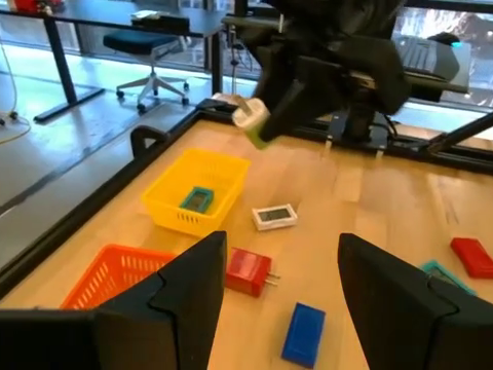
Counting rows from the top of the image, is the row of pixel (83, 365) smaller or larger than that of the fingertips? The row number is larger for pixel (83, 365).
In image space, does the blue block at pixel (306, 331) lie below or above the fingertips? In the photo, the blue block at pixel (306, 331) is below the fingertips.
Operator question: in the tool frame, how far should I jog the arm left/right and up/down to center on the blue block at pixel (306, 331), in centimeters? The in-plane displacement from the gripper axis to the blue block at pixel (306, 331) amounts to 4.9 cm to the right and 20.7 cm down.
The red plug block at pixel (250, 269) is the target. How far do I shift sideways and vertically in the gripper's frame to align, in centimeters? The gripper should go 1.2 cm to the left and 17.4 cm down.
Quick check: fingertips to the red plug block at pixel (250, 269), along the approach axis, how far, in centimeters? Estimated 24.8 cm.
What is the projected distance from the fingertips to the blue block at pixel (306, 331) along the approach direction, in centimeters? 18.2 cm.
